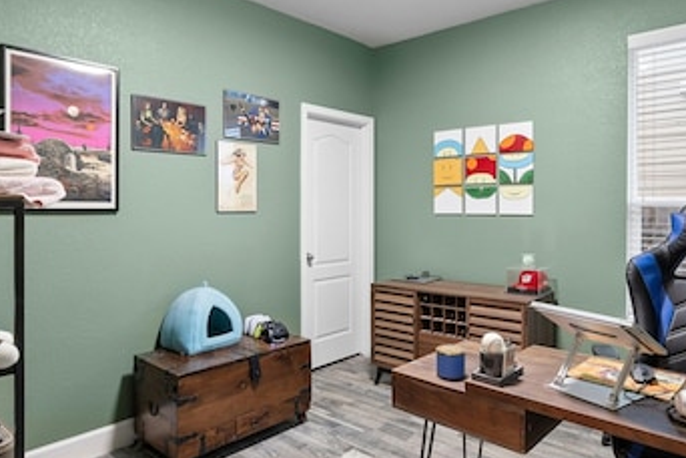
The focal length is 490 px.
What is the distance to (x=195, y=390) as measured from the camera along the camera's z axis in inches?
105

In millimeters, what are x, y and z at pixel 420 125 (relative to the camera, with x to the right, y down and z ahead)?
(702, -924, 4305)

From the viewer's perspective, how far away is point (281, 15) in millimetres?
3827

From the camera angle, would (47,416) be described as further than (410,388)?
Yes

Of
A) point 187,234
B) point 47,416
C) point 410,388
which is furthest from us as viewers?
point 187,234

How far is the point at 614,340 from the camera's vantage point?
139 centimetres

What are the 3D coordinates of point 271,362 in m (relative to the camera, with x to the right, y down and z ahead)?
(-0.42, 0.80, 3.04)

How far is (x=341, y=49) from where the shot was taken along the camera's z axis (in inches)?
171

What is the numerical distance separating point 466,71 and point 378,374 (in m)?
2.59

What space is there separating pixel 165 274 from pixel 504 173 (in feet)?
8.38

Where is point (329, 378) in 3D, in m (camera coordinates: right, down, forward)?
(-0.09, 1.22, 4.10)

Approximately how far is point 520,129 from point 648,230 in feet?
3.77

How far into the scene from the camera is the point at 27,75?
2.62 meters

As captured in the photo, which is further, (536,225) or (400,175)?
(400,175)

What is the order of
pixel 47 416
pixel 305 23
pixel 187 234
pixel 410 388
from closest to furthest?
pixel 410 388, pixel 47 416, pixel 187 234, pixel 305 23

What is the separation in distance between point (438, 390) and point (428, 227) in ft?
8.67

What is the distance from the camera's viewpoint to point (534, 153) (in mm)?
3591

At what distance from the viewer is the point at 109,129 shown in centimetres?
290

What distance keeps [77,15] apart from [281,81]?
144cm

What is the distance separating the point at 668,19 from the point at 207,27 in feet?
9.87

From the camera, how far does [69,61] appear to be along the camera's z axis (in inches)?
108

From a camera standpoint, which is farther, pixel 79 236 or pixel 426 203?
pixel 426 203

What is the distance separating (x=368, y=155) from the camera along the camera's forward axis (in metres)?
4.59
